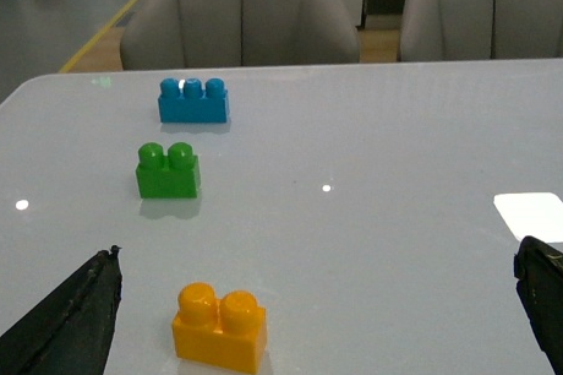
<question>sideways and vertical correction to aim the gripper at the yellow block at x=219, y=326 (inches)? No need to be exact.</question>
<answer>left: 2, down: 9</answer>
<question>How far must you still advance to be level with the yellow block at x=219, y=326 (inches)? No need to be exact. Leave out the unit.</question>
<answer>6</answer>
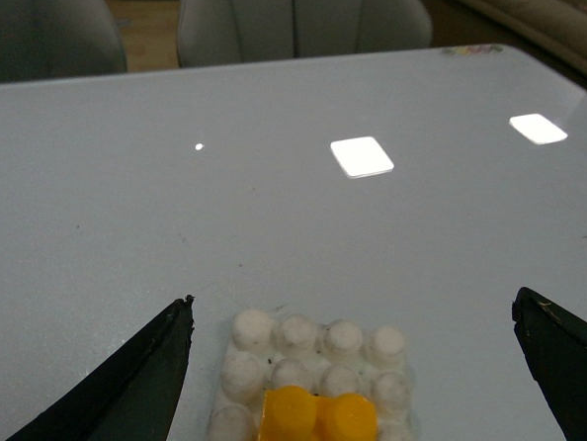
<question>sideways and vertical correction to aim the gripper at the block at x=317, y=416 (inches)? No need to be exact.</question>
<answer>left: 0, down: 5</answer>
